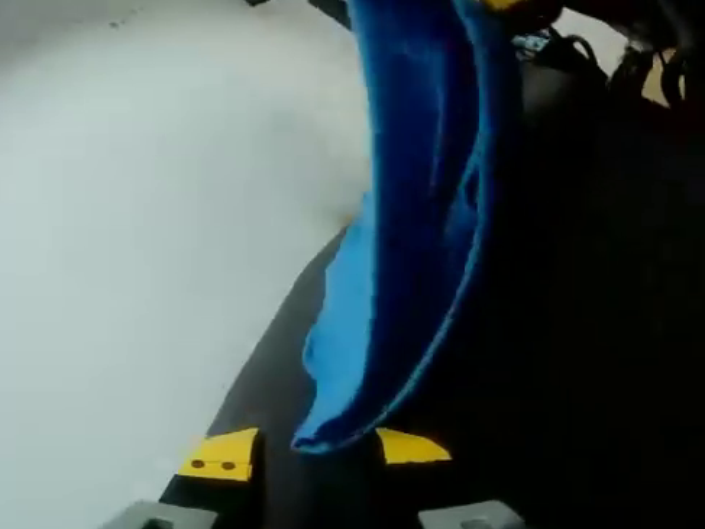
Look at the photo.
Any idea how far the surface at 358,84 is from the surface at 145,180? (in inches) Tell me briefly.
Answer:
The surface at 358,84 and the surface at 145,180 sit about 61.5 inches from each other.
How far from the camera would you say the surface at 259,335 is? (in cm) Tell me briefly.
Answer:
Relative to the camera, the surface at 259,335 sits at a depth of 64.7 centimetres.
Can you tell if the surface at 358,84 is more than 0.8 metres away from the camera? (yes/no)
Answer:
Yes
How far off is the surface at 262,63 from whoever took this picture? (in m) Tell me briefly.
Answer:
The z-distance from the camera to the surface at 262,63 is 1.239 metres.
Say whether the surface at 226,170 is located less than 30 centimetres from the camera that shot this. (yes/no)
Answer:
No
